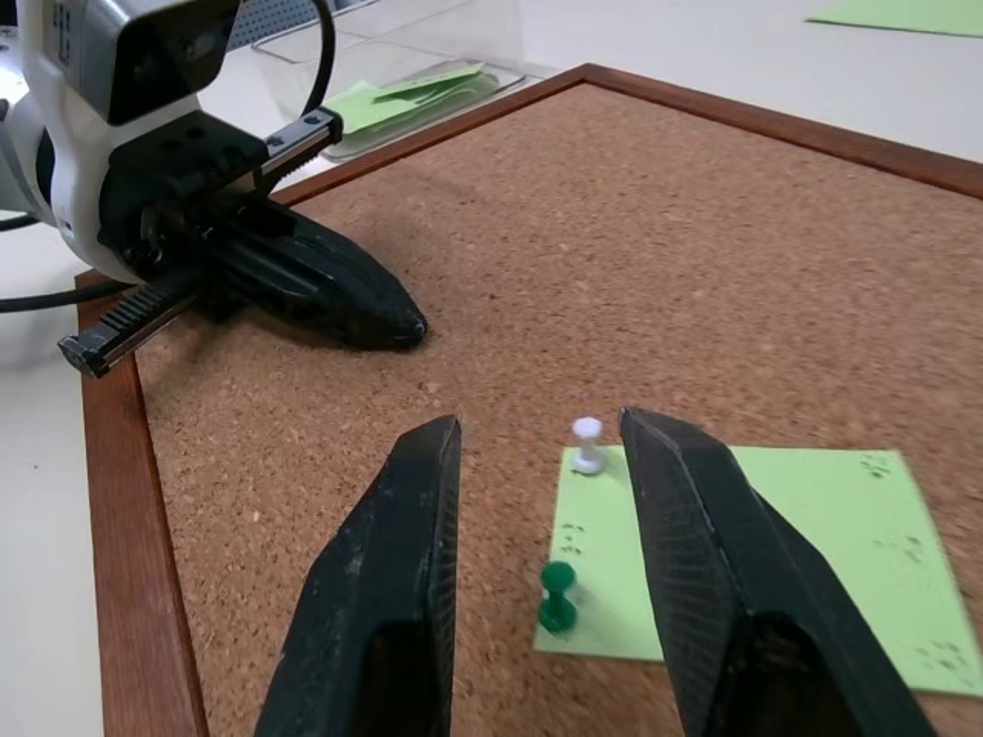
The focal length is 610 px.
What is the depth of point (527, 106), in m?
0.323
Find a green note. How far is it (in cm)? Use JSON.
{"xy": [854, 502], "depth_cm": 12.4}
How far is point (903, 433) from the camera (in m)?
0.134
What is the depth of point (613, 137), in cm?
27.5
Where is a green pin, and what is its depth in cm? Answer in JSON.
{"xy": [558, 614], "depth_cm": 11.7}
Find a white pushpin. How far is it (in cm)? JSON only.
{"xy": [589, 459], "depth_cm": 14.0}
